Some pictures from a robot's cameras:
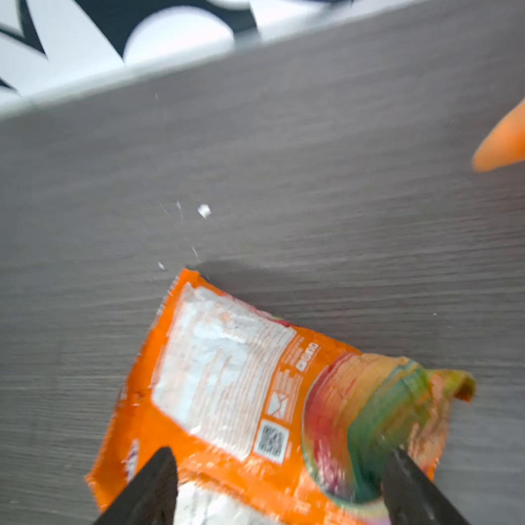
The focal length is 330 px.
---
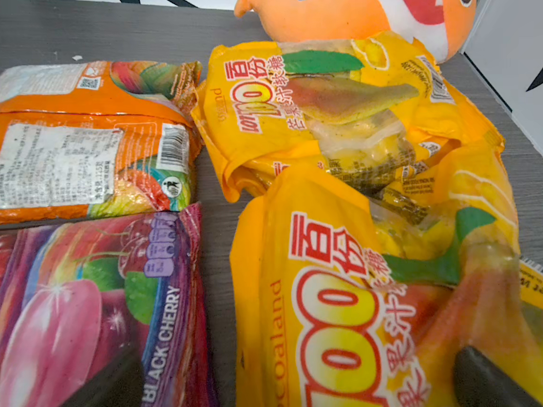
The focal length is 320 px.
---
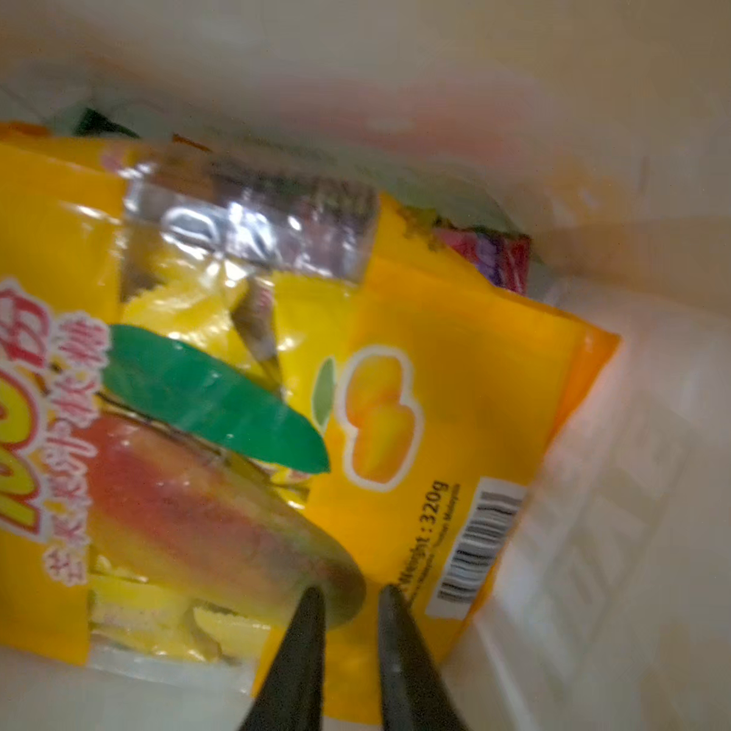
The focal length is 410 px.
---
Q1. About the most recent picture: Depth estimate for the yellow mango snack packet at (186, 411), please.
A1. 90 millimetres

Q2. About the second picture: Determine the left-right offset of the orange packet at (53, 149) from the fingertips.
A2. Left by 137 millimetres

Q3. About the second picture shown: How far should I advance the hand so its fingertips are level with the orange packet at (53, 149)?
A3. 105 millimetres

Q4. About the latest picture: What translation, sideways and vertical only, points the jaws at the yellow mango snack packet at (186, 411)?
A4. Left by 36 millimetres, then up by 40 millimetres

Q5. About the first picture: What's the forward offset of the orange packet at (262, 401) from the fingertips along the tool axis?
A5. 35 millimetres

